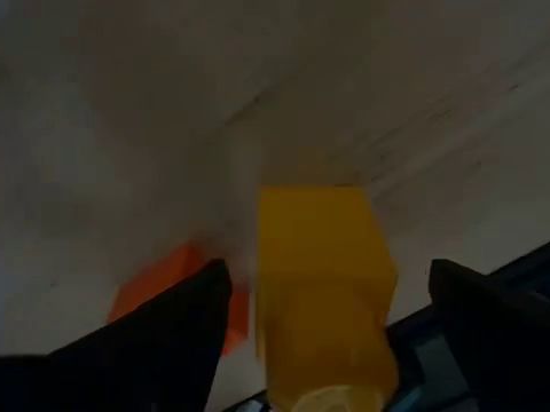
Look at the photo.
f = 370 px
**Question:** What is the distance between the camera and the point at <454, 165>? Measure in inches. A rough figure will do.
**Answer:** 4

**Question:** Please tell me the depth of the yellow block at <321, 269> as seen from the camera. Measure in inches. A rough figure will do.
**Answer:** 3

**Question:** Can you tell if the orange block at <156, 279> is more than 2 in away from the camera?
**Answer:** yes

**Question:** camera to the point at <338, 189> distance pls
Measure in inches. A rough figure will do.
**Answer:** 4

